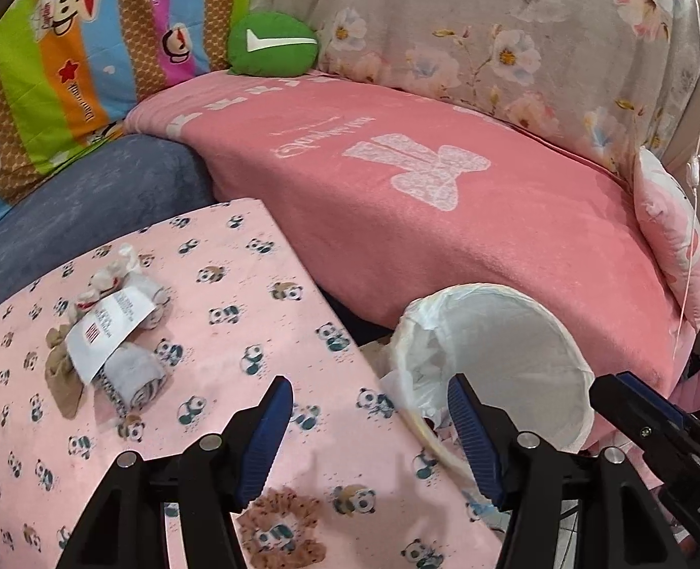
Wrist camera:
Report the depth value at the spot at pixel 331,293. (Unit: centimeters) It's 56.5 cm away.
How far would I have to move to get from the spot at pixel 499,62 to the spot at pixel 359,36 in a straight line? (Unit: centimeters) Somewhere around 47.5 cm.
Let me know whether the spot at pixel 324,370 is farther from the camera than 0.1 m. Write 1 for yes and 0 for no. 1
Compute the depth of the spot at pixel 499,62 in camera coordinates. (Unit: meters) Close to 0.653 m.
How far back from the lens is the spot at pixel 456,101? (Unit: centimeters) Depth: 83.6 cm.
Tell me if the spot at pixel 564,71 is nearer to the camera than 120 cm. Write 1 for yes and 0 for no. 1
